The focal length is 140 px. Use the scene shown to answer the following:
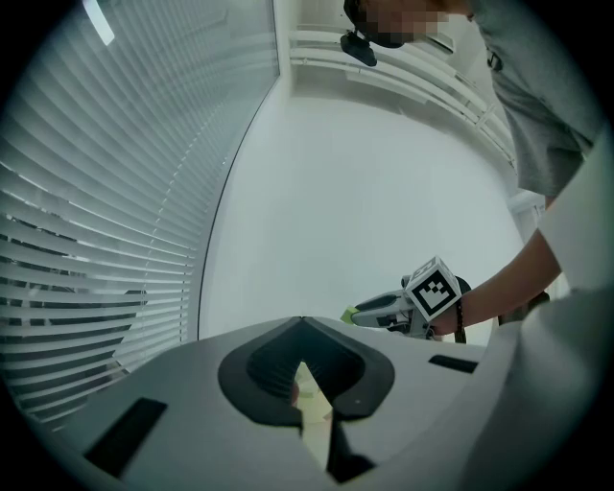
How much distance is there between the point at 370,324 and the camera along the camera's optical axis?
0.238 m

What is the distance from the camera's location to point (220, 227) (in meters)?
0.421

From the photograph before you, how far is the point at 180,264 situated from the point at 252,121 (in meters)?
0.662

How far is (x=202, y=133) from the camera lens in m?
0.295

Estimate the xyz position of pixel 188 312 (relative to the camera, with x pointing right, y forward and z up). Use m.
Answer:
(-0.329, 0.316, -0.187)

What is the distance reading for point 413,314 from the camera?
0.643 ft

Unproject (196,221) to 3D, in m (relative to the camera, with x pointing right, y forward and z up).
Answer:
(-0.311, 0.347, 0.069)

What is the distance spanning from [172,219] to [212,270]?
18.9 cm

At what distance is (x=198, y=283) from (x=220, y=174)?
35.6 cm

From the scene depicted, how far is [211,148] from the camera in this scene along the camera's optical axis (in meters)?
0.348

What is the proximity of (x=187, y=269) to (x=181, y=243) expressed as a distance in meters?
0.076

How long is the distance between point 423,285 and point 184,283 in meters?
0.523

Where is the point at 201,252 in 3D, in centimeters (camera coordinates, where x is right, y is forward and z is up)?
(-30.4, 36.7, -2.1)

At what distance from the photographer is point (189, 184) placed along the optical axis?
30.2 cm

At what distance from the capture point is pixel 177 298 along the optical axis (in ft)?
0.926

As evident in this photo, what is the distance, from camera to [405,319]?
0.682 ft

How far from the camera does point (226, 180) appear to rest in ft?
1.417
